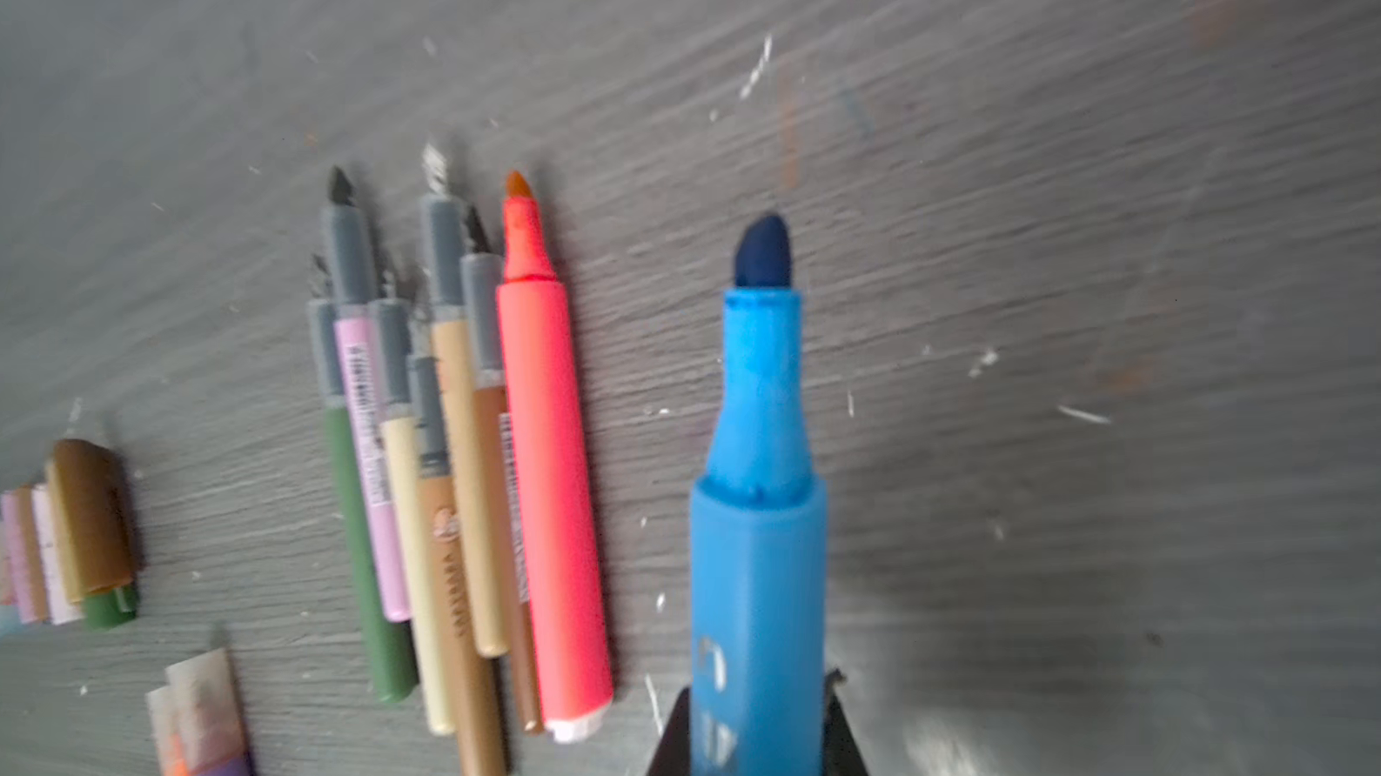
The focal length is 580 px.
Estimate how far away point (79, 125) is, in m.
0.249
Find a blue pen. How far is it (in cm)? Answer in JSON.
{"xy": [759, 493], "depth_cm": 5.5}
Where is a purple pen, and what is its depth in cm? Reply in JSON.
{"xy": [341, 221], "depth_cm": 16.5}
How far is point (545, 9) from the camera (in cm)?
14.4
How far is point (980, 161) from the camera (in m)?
0.105
